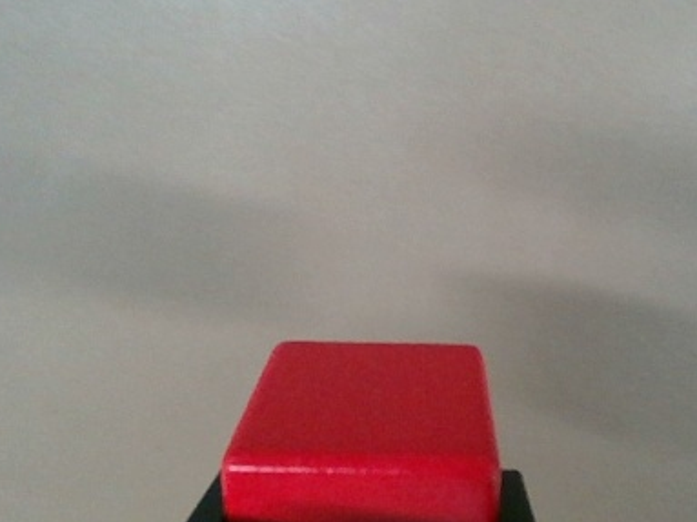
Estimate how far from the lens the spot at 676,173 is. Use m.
about 0.270 metres
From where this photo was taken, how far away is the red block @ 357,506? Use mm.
about 123 millimetres
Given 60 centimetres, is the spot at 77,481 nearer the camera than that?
yes
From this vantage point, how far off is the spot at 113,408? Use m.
about 0.348 metres
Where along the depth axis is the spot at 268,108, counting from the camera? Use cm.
about 29.5 centimetres
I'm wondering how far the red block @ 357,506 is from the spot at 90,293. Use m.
about 0.244 metres
